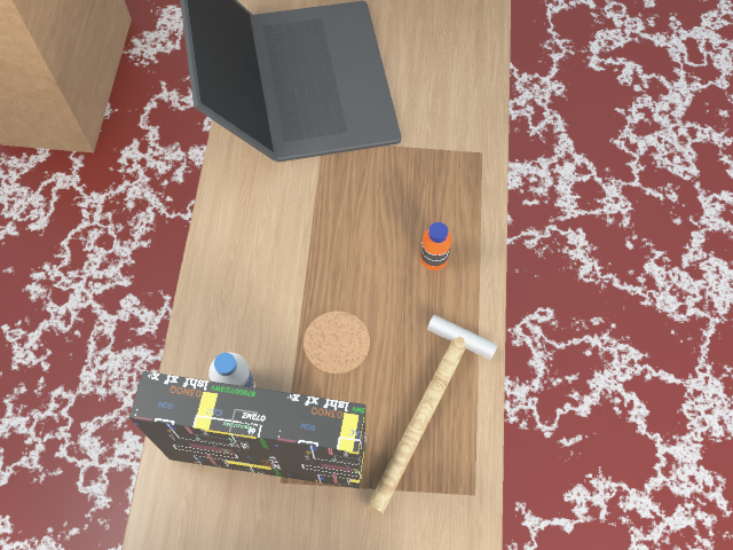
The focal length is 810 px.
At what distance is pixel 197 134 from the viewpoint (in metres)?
2.495

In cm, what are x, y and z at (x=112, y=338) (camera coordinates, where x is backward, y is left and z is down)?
(-221.0, 67.7, 17.0)

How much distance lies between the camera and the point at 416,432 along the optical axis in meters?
1.182

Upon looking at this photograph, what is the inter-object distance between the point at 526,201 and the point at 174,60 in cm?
120.1

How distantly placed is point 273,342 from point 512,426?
102.7 cm

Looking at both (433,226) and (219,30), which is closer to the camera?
(433,226)

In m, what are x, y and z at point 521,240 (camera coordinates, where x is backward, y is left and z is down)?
(-2.340, -0.453, -0.102)

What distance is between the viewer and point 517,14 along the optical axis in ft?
8.895

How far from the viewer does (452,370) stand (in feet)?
4.031

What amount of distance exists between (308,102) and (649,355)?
126.1 centimetres

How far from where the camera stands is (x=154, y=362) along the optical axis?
2.181 meters

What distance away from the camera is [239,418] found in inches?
38.86

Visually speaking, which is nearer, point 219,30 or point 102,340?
point 219,30

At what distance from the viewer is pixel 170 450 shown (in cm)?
113.1

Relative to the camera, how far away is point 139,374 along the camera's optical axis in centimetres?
216.7

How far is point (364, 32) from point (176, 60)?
1268mm

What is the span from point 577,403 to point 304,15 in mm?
1225

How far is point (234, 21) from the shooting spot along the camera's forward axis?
4.790 ft

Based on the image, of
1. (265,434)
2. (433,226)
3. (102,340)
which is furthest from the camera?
(102,340)

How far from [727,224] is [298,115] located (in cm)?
151.9

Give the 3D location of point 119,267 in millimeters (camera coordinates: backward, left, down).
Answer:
(-2302, 686, -21)

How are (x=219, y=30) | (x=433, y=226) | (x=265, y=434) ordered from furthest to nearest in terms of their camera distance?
(x=219, y=30)
(x=433, y=226)
(x=265, y=434)

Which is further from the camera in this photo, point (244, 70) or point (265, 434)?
point (244, 70)
